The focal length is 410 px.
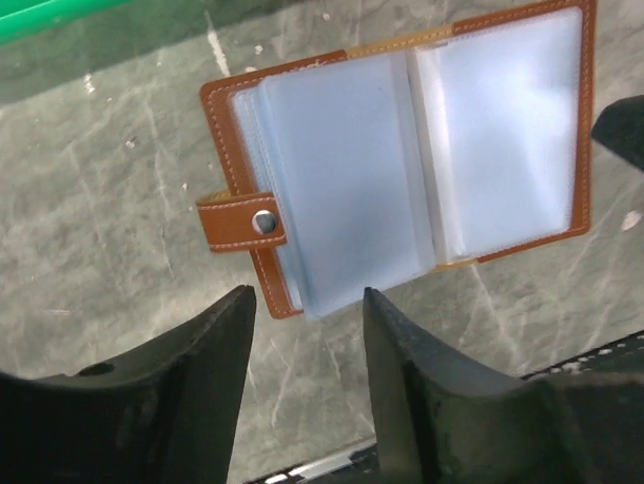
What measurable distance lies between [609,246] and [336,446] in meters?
0.182

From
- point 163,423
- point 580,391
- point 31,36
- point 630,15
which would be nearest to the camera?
point 580,391

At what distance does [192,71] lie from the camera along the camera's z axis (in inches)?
6.15

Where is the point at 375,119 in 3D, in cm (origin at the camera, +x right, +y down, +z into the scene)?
(2.1, -4.8, 16.2)

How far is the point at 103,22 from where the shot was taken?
147mm

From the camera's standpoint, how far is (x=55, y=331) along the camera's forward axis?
17.8cm

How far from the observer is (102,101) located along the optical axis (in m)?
0.154

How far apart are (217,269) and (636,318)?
235 millimetres

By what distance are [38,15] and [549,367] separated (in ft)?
0.908

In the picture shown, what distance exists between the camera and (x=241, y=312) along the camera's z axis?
0.128 meters

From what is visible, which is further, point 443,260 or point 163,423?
point 443,260

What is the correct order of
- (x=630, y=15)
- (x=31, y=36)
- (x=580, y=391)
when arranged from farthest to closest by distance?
(x=630, y=15), (x=31, y=36), (x=580, y=391)

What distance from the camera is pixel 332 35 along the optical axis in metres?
0.161

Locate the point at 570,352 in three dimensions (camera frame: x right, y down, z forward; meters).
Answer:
(0.143, 0.064, 0.233)

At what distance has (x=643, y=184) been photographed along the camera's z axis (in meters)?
0.206

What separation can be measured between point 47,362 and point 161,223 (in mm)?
83

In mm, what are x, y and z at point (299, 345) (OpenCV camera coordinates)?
(-11, 50, 201)

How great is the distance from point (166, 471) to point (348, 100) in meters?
0.134

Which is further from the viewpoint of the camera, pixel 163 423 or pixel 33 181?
pixel 33 181

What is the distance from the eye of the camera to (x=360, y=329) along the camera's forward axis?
20.4 centimetres

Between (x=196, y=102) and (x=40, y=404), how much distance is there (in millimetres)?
139

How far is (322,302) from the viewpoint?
17.8cm

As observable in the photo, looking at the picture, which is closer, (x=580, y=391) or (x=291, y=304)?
(x=580, y=391)
